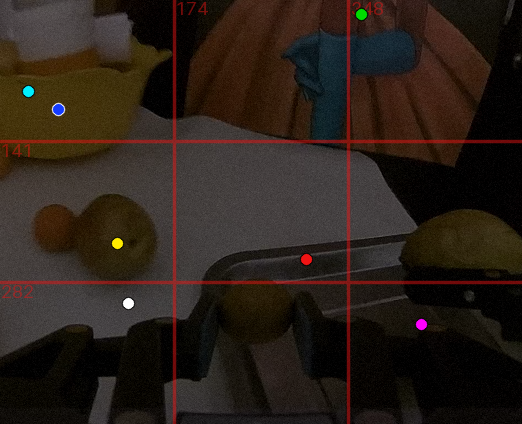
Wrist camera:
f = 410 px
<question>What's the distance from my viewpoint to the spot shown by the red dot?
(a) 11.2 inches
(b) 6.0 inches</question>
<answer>(a)</answer>
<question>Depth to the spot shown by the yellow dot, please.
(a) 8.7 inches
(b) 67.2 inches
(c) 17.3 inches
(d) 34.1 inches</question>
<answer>(a)</answer>
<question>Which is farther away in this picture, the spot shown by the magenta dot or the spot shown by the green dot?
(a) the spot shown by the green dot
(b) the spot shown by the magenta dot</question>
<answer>(a)</answer>
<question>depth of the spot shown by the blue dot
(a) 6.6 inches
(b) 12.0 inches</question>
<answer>(b)</answer>
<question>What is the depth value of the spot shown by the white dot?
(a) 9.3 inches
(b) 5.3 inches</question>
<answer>(a)</answer>
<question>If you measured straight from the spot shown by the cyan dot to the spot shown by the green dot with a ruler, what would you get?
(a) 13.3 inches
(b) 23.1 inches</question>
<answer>(b)</answer>
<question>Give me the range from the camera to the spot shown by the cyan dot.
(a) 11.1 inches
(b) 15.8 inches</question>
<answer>(a)</answer>
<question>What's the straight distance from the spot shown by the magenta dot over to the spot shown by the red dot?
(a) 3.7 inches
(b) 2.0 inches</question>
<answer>(a)</answer>
